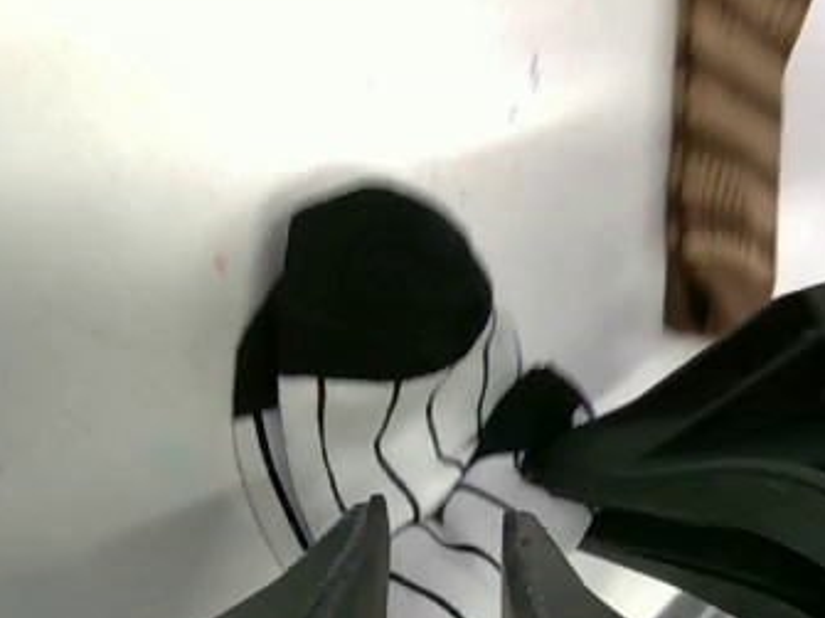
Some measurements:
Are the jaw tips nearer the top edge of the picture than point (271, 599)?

Yes.

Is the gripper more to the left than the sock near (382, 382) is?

No.

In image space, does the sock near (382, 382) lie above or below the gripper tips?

Above.

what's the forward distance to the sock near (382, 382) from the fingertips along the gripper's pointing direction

Approx. 0.055 m.

